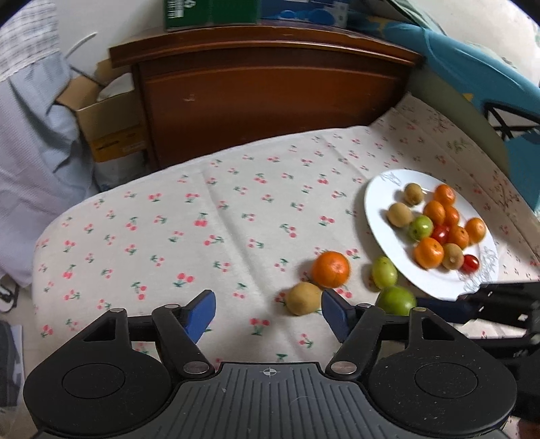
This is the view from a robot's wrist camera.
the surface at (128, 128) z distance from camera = 0.403 m
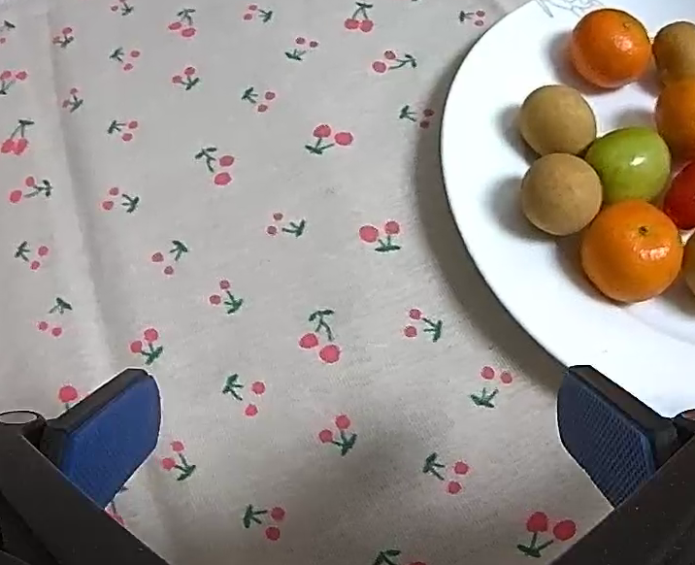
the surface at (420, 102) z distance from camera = 0.276 m
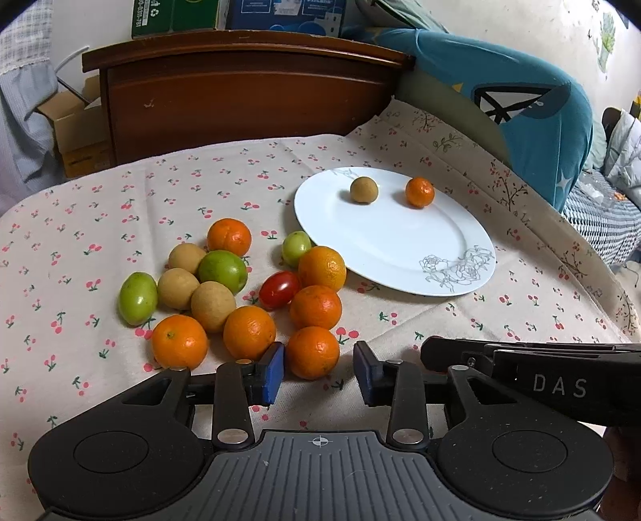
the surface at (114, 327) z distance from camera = 0.160 m
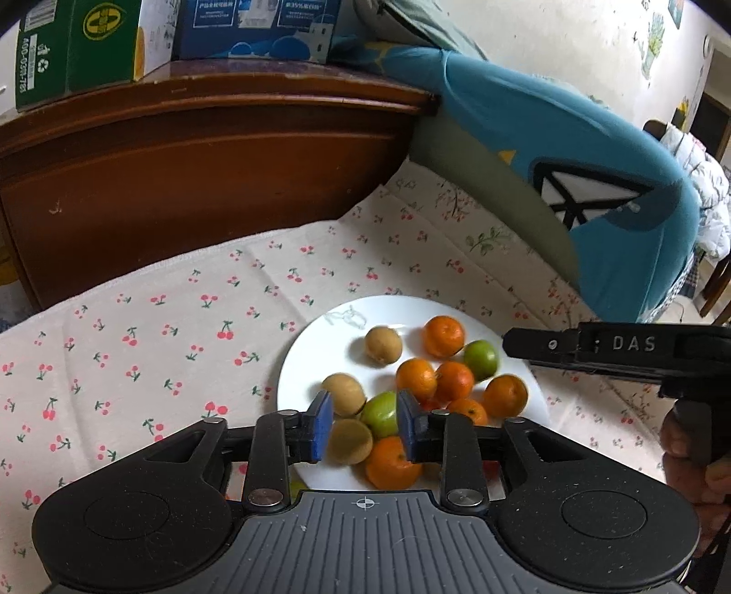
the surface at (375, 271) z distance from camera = 0.341 m
